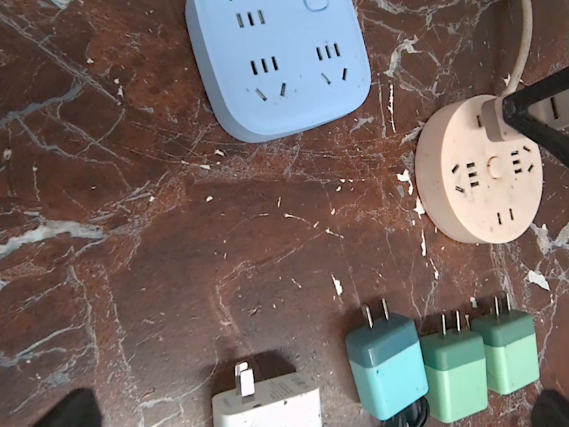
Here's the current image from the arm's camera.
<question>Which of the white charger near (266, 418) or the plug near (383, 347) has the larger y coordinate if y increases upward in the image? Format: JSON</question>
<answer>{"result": "the plug"}</answer>
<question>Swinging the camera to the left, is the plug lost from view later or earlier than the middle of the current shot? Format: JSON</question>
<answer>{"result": "earlier"}</answer>
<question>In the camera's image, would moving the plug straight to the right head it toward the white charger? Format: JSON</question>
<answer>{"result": "no"}</answer>
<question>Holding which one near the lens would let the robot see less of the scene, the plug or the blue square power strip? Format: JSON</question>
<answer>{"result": "the blue square power strip"}</answer>
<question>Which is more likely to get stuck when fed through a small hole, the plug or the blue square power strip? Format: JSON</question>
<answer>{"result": "the blue square power strip"}</answer>
